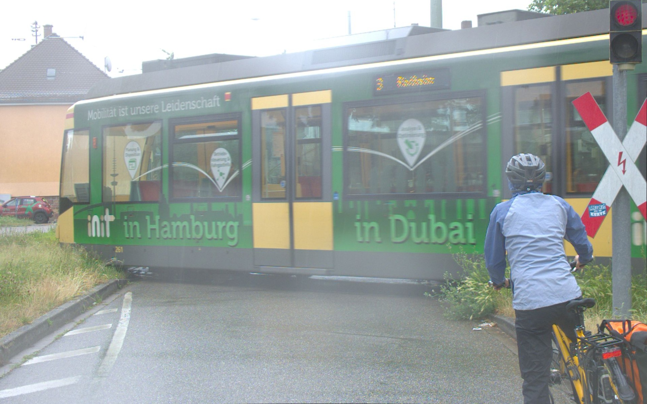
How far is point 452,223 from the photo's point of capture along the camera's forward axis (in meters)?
13.9

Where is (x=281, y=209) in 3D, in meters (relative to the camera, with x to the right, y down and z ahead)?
(-0.55, 0.16, 15.97)

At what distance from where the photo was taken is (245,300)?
14.8m

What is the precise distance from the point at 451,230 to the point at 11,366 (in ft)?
21.0

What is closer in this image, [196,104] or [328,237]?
[328,237]

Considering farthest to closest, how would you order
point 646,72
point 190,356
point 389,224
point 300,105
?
point 300,105 → point 389,224 → point 646,72 → point 190,356

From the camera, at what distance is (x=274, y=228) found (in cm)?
1605

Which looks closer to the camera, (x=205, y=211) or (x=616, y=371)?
(x=616, y=371)

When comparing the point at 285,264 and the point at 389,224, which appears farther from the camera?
the point at 285,264

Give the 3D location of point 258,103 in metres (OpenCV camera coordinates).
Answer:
(-0.89, -1.32, 16.27)

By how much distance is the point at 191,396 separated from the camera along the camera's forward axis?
27.3 feet

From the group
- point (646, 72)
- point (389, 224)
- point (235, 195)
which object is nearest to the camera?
point (646, 72)

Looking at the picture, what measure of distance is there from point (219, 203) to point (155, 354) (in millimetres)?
6734

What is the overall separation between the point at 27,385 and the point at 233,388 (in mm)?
1573

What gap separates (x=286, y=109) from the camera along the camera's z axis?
52.1ft

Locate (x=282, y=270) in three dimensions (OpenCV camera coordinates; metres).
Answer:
(-0.53, 0.99, 15.87)

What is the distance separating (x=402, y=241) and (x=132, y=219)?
566 cm

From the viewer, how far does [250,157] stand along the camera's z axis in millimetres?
16410

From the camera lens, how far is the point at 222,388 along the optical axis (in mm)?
8478

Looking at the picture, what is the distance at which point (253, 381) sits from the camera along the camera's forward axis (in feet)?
29.3

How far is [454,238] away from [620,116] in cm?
262

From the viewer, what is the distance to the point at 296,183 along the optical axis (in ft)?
55.3

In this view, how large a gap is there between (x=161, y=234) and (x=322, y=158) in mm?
3697
